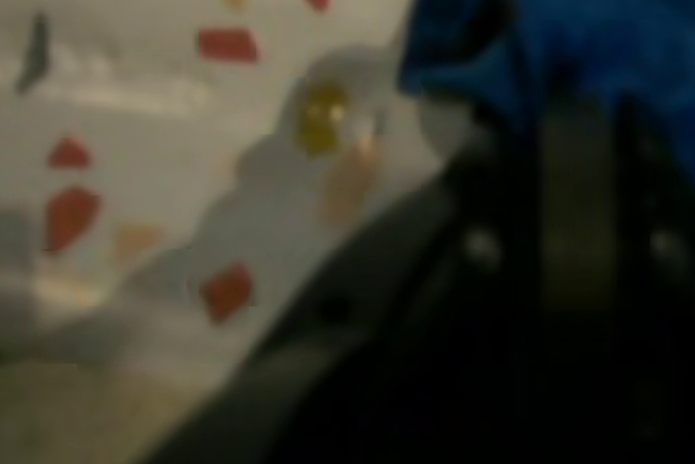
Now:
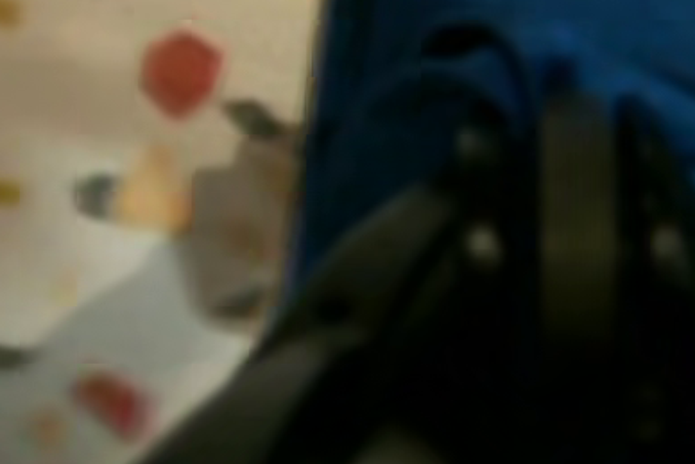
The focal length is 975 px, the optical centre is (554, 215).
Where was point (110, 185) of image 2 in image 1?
out of view
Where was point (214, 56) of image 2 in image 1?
out of view
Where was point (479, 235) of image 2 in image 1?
on the gripper
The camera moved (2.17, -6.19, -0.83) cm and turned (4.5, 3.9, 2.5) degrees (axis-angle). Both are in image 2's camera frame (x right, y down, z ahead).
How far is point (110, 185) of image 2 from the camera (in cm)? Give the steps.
Same point in image 1: out of view, so can't triangulate
Depth by eye: about 16.7 cm
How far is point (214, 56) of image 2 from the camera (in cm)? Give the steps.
Same point in image 1: out of view, so can't triangulate
Depth by eye: about 16.8 cm
